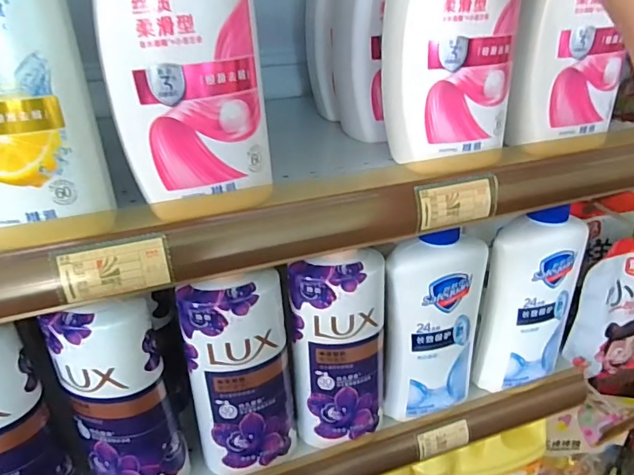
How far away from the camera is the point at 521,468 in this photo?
646 millimetres

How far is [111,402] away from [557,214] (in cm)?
42.3

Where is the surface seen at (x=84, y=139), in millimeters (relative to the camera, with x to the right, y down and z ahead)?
(-129, -54, 261)

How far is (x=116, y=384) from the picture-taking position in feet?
1.184

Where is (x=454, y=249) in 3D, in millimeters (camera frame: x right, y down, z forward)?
(122, 10, 416)

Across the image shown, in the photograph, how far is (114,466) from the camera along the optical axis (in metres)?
0.405

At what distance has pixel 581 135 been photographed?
362 millimetres

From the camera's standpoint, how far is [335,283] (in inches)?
14.93

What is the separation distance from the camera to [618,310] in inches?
22.93

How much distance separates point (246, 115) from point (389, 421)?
0.362 metres

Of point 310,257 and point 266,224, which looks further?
point 310,257

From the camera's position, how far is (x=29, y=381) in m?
0.360

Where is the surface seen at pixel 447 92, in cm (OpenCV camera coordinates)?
(8.9, -9.9, 32.0)

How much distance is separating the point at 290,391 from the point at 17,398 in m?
0.224

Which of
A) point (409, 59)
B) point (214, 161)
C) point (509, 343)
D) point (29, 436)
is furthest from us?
point (509, 343)

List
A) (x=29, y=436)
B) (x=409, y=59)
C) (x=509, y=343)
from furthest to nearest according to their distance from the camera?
1. (x=509, y=343)
2. (x=29, y=436)
3. (x=409, y=59)

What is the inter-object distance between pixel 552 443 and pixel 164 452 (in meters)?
0.647

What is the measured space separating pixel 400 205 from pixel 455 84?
0.295 feet

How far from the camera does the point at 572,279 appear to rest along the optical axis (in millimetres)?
478

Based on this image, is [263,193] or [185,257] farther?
[263,193]

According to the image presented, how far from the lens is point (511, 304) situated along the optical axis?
0.469 metres

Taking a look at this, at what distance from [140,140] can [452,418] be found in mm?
415
